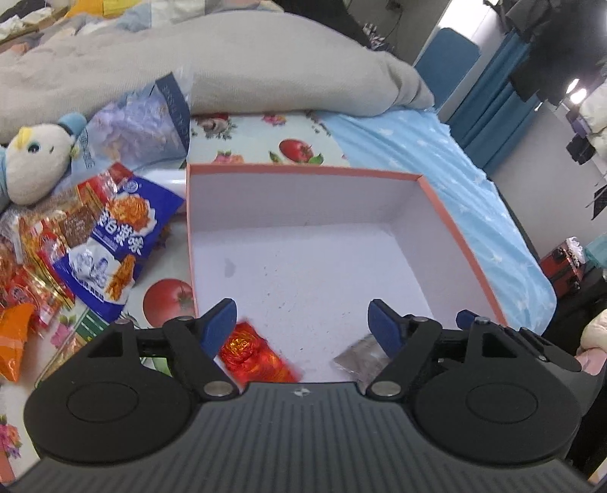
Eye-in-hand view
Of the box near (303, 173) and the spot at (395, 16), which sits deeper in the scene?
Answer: spot at (395, 16)
